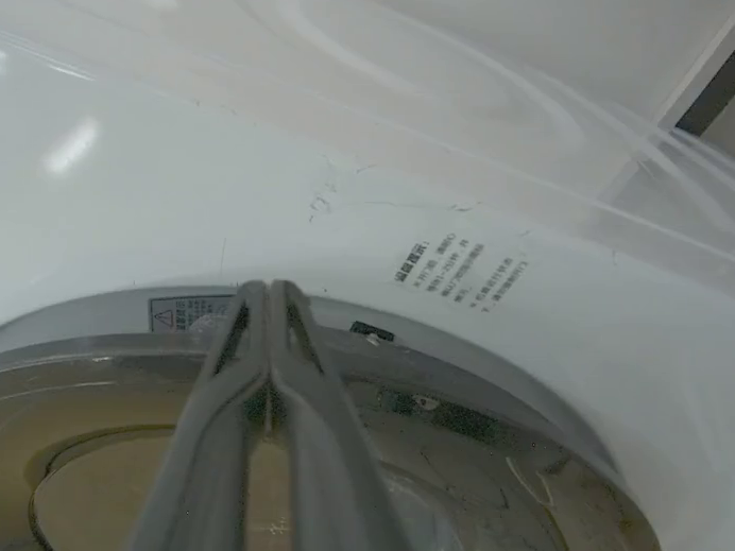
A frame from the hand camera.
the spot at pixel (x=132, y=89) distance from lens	171 mm
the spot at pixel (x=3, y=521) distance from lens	313 mm
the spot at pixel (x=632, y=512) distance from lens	266 mm
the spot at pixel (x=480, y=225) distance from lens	218 mm
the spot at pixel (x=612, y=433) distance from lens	303 mm
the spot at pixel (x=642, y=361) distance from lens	271 mm
